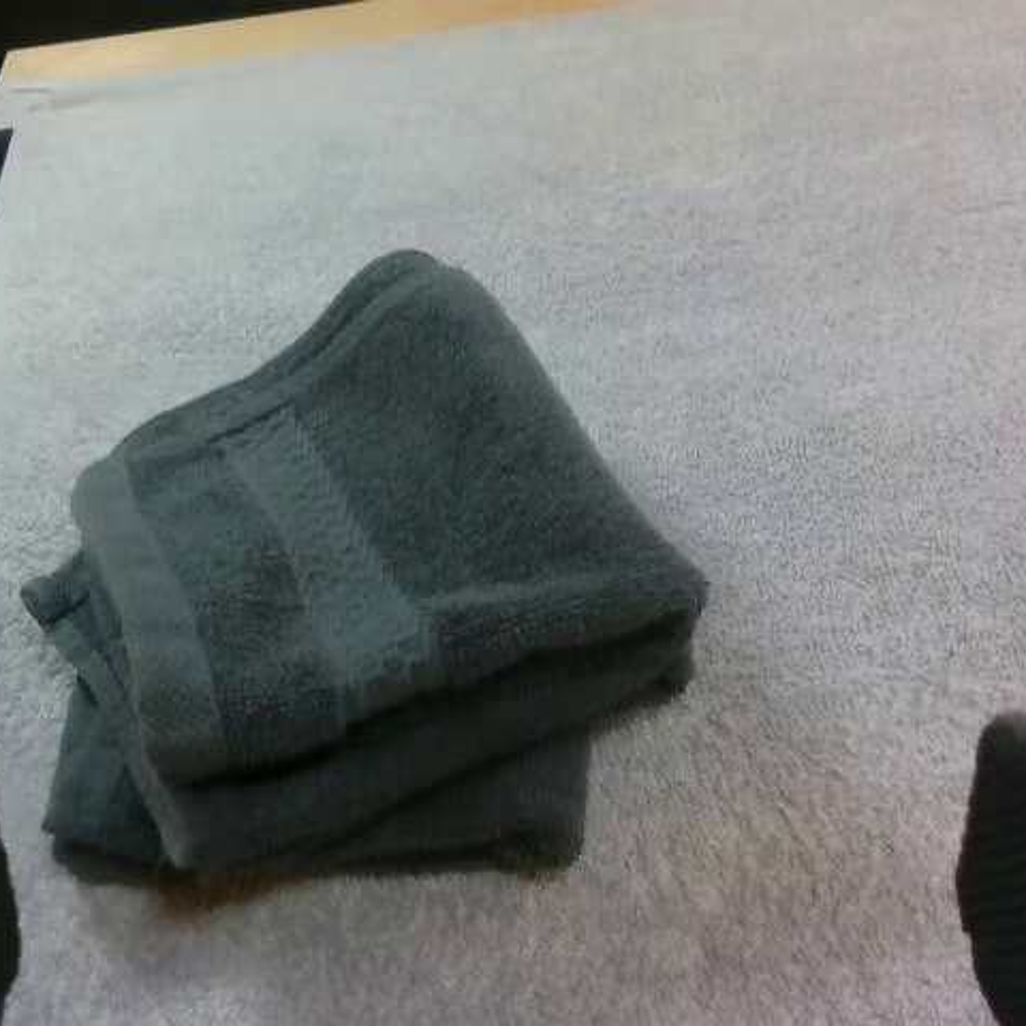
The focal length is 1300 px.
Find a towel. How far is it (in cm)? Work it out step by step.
Position in the image: (364, 588)
Edges: (82, 846), (602, 460)
Size in pixels = sqrt((602 - 82)^2 + (846 - 460)^2) = 648 px
Real size ≈ 17.0 cm
Depth = focal length * real size / size in pixels = 1300 * 17.0 / 648 = 34.1 cm
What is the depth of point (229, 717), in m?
0.29
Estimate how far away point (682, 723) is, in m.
0.36
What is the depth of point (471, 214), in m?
0.54
